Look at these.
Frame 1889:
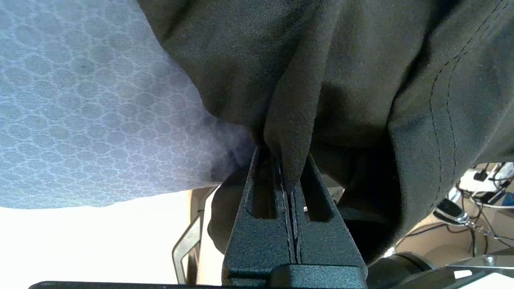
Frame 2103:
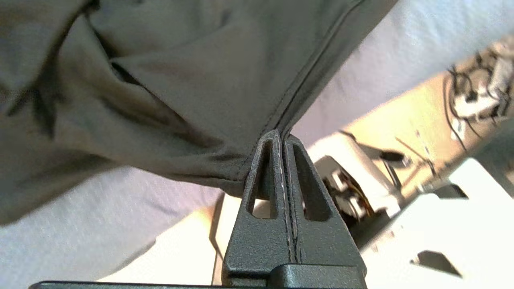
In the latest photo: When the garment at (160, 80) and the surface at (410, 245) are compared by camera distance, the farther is the surface at (410, 245).
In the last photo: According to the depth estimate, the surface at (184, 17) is 20.4 centimeters from the camera.
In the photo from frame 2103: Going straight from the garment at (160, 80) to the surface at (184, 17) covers 5.5 centimeters.
